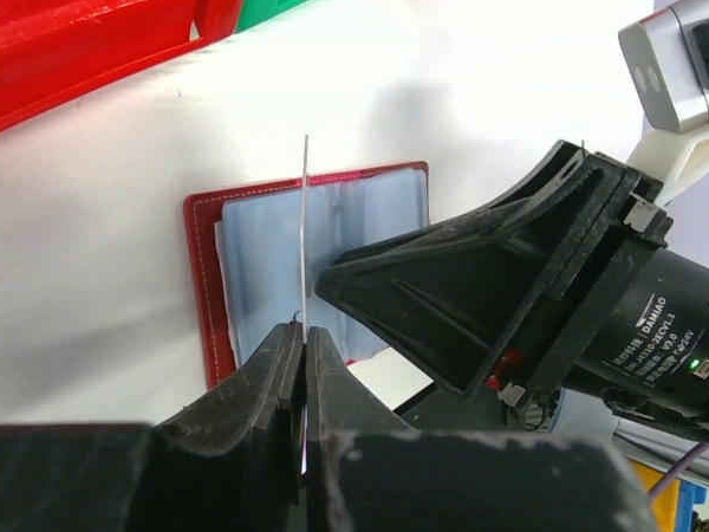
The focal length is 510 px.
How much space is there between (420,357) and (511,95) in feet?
0.813

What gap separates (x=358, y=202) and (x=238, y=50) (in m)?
0.093

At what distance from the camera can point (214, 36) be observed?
0.524ft

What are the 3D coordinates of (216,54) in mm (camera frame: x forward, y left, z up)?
(196, 53, 82)

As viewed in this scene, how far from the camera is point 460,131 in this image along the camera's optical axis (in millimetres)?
334

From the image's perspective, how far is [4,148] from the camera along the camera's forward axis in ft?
0.480

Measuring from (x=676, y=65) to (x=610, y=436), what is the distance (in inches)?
26.96

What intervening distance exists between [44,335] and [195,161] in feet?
0.270

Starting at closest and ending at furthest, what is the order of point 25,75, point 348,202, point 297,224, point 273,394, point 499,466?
point 499,466
point 273,394
point 25,75
point 297,224
point 348,202

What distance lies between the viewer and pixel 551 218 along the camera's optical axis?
184 mm

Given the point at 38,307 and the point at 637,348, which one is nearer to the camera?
the point at 38,307

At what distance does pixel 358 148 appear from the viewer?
26.4cm

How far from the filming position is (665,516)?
0.722 meters

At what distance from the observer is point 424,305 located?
210mm

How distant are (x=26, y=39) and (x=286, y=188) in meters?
0.128

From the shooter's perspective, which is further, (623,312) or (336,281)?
(336,281)

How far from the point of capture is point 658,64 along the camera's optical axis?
17.3cm

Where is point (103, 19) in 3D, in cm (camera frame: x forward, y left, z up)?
(12.3, 6.2, 6.1)

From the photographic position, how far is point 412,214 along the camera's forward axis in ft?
0.976

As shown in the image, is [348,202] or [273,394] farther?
[348,202]

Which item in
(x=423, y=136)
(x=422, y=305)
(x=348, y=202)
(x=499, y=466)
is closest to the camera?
(x=499, y=466)

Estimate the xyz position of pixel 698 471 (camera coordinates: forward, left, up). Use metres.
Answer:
(0.692, -0.453, -0.270)

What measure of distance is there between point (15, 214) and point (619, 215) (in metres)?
0.193
